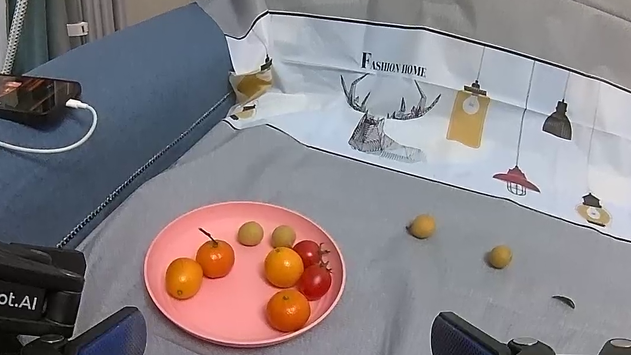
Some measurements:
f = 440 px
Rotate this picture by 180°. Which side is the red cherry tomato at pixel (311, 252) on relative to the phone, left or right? Left
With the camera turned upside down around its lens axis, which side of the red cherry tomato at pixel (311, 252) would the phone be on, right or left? Right
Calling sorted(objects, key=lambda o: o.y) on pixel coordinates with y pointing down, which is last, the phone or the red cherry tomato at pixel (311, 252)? The red cherry tomato
